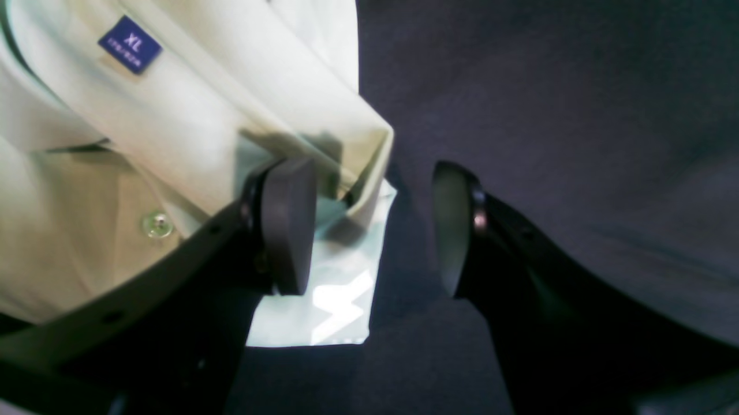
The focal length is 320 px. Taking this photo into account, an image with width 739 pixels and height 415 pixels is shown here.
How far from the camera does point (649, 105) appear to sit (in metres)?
0.167

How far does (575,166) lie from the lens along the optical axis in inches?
6.83

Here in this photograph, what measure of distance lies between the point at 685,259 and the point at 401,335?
0.187 metres

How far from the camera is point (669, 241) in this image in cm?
19.4

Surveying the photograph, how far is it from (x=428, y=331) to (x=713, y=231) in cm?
19.0

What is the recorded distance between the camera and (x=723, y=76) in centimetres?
16.6

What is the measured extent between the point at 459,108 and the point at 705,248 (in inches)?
7.44

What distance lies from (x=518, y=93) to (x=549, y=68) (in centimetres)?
1.9

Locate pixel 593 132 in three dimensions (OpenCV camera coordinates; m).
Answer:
(0.119, -0.040, 0.169)

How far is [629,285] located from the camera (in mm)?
200

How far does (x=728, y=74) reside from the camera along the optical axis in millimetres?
166

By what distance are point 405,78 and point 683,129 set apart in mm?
159

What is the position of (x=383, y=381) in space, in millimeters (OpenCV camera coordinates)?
(8, 111, 201)

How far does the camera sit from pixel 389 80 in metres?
0.151

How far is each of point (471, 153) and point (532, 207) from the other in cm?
4.9

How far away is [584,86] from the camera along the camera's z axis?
0.528 ft

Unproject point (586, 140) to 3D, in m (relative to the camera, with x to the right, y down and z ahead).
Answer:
(0.117, -0.037, 0.170)

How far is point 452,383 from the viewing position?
20.6 centimetres
